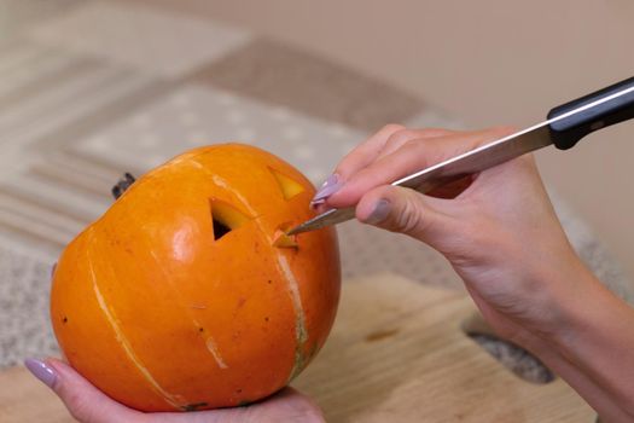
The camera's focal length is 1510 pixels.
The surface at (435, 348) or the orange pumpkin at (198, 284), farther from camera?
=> the surface at (435, 348)
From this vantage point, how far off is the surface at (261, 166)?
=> 936 millimeters
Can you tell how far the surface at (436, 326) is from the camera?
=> 1116 millimeters
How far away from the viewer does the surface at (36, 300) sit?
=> 1158 millimeters
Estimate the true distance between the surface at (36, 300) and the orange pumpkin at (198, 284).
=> 308 millimeters
